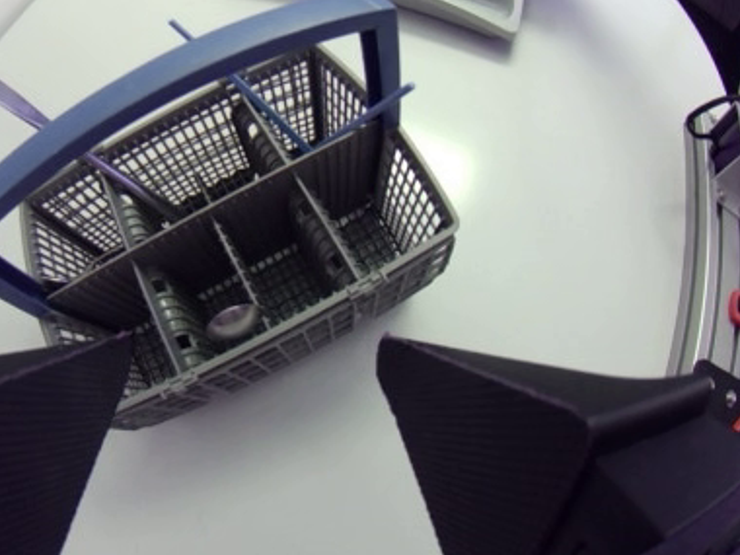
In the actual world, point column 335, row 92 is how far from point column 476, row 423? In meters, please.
0.24 meters
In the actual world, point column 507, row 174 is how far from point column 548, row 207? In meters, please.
0.05 meters
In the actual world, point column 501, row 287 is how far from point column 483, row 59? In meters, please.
0.23 meters
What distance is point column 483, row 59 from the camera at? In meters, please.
0.40 meters
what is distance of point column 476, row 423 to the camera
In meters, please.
0.07 meters
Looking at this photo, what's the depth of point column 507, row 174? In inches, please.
14 inches
